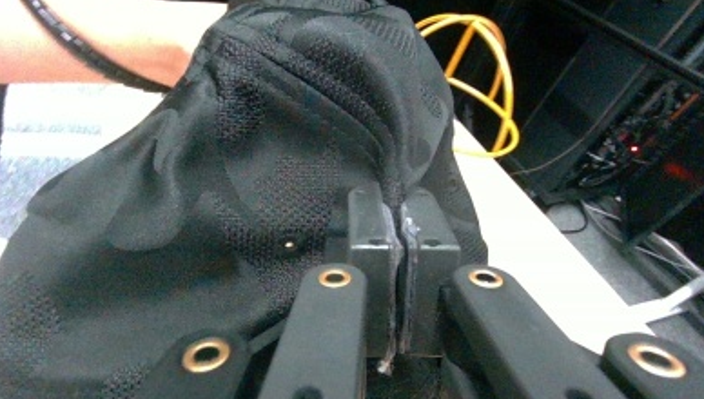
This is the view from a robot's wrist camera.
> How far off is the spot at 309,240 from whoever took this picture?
10.8 cm
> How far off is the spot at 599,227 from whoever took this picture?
186.6 cm
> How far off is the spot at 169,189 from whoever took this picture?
10.7 cm
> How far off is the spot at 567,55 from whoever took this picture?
141.3 cm
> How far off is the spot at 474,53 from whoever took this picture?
157.7 cm
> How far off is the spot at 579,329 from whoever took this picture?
47.3 cm
